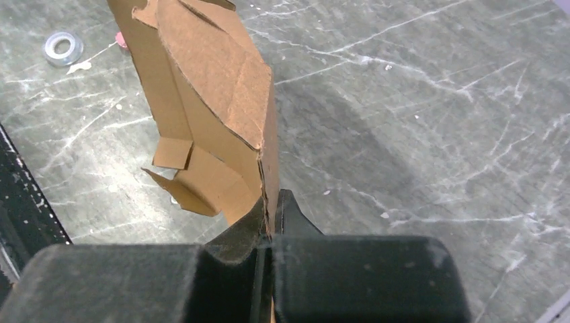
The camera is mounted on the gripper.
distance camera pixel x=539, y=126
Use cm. about 37.4 cm
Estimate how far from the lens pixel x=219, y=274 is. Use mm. about 42 mm
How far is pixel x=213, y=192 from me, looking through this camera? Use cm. about 35.4 cm
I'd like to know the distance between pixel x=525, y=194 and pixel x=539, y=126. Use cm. about 9.3 cm
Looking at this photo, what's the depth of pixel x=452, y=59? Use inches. about 15.5 in
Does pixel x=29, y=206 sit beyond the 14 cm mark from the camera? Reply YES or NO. YES
